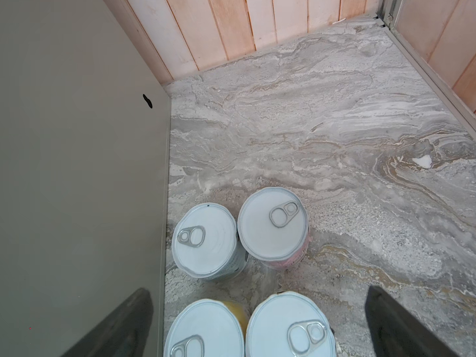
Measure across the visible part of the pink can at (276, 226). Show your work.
Real span ~ 7.3 cm
Edge pixels: (243, 246), (305, 211)
Span in pixels = sqrt((305 - 243)**2 + (246 - 211)**2) = 71 px
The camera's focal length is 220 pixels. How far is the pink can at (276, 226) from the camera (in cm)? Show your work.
Distance = focal length * real span / span in pixels = 220 * 7.3 / 71 = 22.6 cm
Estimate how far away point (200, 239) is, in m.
0.242
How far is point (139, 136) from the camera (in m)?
0.313
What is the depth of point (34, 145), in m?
0.170
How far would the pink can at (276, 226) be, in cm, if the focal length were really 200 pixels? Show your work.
Distance = focal length * real span / span in pixels = 200 * 7.3 / 71 = 20.6 cm
